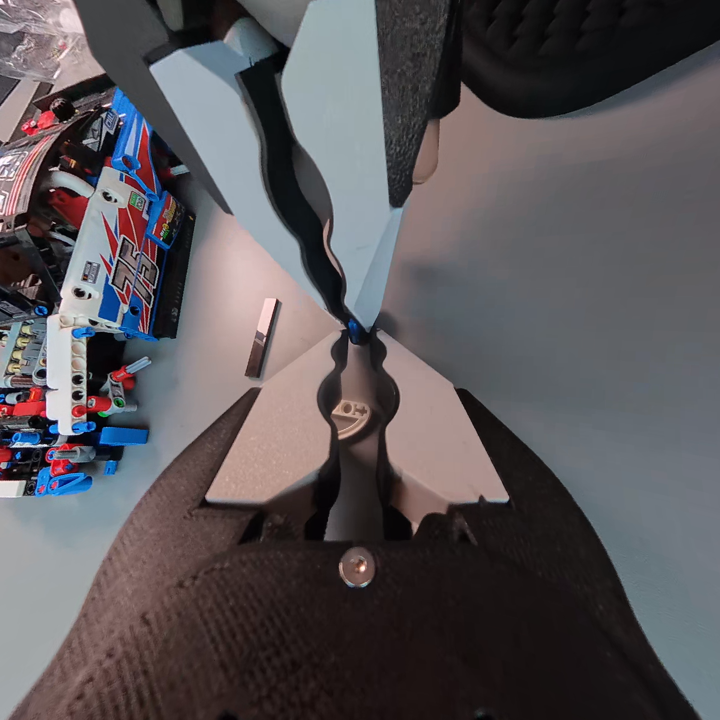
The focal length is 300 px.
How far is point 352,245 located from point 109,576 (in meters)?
0.10

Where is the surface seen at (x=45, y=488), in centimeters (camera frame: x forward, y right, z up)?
(15.3, -15.9, -6.5)

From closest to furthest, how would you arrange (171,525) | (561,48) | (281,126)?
(171,525) < (281,126) < (561,48)

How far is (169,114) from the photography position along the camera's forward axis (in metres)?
0.09

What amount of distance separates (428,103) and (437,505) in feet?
0.28

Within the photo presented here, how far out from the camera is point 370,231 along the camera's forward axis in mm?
92

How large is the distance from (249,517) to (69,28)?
1.712 ft

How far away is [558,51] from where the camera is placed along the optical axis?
15.5cm

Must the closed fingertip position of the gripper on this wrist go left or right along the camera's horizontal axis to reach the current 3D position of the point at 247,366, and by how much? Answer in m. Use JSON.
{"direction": "left", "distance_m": 0.063}

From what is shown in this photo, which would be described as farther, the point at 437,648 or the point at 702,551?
the point at 702,551

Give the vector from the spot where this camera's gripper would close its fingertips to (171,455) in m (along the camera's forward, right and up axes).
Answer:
(0.015, -0.105, -0.067)

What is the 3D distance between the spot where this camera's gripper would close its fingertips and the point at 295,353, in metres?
0.04

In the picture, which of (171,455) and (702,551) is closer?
(702,551)

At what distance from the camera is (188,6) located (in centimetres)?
6.8

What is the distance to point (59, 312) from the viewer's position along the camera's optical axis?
0.15 metres

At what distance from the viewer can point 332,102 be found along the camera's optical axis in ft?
0.23

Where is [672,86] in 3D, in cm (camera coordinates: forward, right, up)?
(15.4, 16.0, 14.0)

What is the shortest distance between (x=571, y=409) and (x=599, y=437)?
0.54 inches

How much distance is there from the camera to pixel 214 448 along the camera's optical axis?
2.96 inches

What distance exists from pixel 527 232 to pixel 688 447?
0.367ft

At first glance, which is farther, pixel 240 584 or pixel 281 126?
pixel 281 126

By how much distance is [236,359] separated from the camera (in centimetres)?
17.6

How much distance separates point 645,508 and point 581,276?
0.320 ft

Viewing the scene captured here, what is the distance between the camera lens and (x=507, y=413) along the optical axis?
0.13 m

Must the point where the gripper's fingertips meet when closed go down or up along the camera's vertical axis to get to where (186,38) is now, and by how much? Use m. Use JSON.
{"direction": "up", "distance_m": 0.065}

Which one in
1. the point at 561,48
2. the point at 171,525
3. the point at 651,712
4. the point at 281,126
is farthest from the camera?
the point at 561,48

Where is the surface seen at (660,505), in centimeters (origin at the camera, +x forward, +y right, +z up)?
(10.9, 10.9, -5.3)
